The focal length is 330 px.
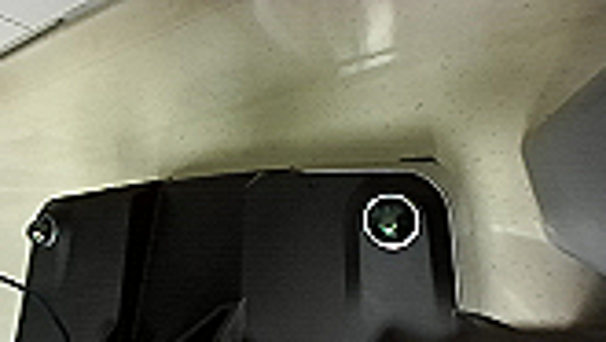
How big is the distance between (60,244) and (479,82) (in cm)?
75.8

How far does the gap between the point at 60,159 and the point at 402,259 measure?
1078mm

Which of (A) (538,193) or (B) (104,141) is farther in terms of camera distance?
(B) (104,141)

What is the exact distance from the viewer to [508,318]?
1.697 ft

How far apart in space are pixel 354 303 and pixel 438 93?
0.446 meters

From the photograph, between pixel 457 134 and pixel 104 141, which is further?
pixel 104 141

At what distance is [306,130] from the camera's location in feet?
2.336

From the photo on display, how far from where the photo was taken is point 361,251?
0.345 m

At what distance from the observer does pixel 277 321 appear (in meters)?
0.368

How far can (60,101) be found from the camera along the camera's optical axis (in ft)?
3.362

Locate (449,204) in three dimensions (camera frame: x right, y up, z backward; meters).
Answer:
(0.144, -0.032, -0.326)

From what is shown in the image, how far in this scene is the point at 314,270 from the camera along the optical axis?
36.4 centimetres

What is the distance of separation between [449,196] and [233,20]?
68.9 cm

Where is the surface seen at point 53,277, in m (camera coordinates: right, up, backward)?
(-0.392, -0.168, -0.517)

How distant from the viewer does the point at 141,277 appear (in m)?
0.482

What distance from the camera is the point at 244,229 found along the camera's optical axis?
40.9cm

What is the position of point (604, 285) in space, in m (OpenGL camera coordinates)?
(0.432, -0.164, -0.478)

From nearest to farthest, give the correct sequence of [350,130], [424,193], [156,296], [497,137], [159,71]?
[424,193], [156,296], [497,137], [350,130], [159,71]

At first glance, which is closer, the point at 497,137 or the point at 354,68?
the point at 497,137

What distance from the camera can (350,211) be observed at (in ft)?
1.178

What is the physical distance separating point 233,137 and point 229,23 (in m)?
0.284

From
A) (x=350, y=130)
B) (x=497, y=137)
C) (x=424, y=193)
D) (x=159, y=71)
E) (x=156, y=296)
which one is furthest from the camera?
(x=159, y=71)

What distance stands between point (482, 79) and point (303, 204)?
436mm
